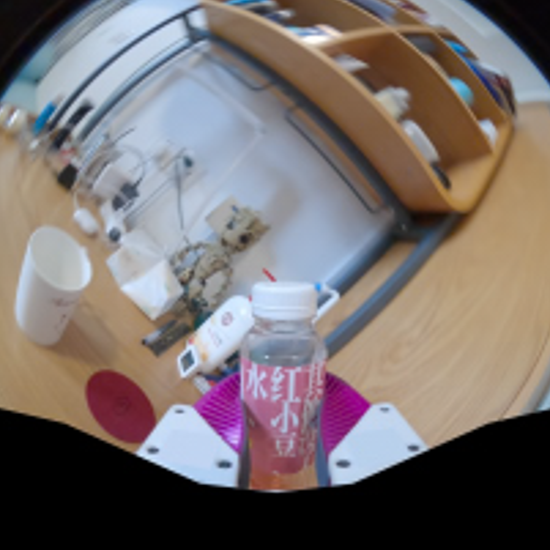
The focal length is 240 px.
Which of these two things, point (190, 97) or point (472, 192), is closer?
point (472, 192)

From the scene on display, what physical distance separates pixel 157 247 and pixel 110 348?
0.332 meters

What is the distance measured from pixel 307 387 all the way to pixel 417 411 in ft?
0.616

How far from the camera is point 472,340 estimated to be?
19.6cm

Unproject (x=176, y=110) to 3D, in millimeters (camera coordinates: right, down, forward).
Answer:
(-257, -426, 471)

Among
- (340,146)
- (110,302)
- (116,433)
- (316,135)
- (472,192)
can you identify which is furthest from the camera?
(316,135)

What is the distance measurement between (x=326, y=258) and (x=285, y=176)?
0.220 m

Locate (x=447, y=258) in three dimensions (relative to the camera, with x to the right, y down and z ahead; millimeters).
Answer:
(301, -29, 338)

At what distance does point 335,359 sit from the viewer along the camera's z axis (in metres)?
0.384

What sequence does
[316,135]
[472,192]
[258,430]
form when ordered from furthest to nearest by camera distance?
[316,135], [472,192], [258,430]

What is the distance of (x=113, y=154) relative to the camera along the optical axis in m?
0.378

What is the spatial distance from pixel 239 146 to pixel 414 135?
0.388 meters

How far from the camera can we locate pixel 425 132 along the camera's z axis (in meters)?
0.474

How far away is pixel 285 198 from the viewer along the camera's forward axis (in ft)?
1.767

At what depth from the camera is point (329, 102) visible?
0.359 meters

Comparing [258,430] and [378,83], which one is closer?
[258,430]

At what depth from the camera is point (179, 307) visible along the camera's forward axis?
416mm

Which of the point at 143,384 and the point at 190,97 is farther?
the point at 190,97

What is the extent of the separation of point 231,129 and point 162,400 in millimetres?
567

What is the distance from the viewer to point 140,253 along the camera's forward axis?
33.6 centimetres

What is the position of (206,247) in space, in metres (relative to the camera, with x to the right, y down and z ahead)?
(-0.126, -0.050, 0.428)

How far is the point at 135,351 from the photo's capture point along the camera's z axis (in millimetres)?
260

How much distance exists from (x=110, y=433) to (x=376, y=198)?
1.984 feet
